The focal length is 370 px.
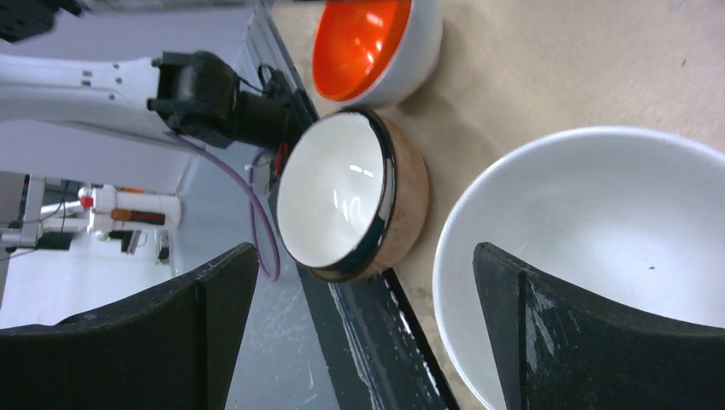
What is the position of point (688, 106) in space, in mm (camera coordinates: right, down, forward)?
(150, -49, 172)

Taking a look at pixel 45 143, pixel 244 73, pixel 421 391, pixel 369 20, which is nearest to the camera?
pixel 421 391

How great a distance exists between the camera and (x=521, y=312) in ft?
0.341

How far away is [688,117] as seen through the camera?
17.1cm

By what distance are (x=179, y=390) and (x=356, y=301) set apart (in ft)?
0.820

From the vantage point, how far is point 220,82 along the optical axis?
0.386m

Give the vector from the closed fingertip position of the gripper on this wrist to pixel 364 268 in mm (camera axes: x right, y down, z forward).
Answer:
(-2, 22, 92)

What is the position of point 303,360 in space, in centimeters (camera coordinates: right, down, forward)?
(-6.9, 15.5, 38.5)

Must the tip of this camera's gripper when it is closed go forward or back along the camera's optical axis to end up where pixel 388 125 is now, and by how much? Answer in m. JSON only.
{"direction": "forward", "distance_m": 0.094}

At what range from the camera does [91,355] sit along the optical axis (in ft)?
0.198

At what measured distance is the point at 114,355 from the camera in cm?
6.6

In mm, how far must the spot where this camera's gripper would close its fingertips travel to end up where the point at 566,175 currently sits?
91

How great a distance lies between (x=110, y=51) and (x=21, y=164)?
339 millimetres

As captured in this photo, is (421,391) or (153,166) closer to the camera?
(421,391)

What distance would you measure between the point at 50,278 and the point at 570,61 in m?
3.145

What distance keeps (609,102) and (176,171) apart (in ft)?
2.902

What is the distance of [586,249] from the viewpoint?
0.188 m

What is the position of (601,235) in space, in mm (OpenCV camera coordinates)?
(114, 12, 180)

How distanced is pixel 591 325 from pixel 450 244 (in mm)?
92

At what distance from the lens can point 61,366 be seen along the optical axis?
0.180 ft

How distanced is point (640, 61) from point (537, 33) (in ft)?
0.219

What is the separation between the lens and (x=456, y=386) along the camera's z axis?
0.249 m

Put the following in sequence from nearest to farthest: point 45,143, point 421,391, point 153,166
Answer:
point 421,391 → point 45,143 → point 153,166

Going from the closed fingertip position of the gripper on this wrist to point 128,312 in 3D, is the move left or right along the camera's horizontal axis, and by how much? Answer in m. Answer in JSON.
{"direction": "left", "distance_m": 0.050}

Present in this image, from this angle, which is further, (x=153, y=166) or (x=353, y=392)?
(x=153, y=166)

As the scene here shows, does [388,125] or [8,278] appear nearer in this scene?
[388,125]

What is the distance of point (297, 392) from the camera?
1.276 ft
